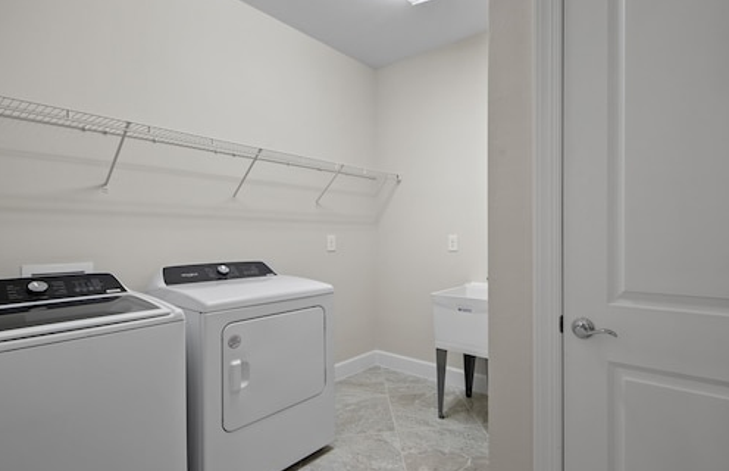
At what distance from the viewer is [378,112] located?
3.42 m

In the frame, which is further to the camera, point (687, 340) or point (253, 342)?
point (253, 342)

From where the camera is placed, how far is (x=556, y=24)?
1187mm

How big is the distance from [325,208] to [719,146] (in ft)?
7.94

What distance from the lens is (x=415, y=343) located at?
3.13m

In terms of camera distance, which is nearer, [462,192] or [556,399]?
[556,399]

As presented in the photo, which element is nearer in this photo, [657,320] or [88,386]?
[657,320]

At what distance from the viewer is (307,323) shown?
2000 mm

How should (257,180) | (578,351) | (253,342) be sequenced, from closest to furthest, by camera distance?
(578,351) → (253,342) → (257,180)

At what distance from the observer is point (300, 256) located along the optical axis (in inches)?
113

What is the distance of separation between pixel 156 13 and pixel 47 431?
197 cm

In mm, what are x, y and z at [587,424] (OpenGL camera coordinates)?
(695, -587, -1150)

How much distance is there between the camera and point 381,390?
2.86m

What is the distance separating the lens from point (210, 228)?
241 cm

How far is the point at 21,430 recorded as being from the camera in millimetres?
1227

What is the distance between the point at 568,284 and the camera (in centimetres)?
119

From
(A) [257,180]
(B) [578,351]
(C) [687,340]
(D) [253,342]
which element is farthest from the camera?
(A) [257,180]

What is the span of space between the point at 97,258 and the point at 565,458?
6.98 feet

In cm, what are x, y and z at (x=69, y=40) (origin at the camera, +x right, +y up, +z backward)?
(-130, 87, -193)

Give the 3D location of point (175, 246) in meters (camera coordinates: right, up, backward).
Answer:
(-1.01, -0.06, -2.26)

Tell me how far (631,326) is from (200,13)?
103 inches

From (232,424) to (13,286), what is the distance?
3.16 feet

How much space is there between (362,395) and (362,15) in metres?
2.57
